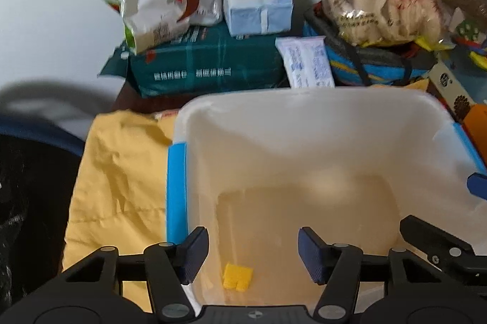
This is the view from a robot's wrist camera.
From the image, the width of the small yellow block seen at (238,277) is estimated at 0.031m.
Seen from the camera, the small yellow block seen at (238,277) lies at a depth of 0.265m.
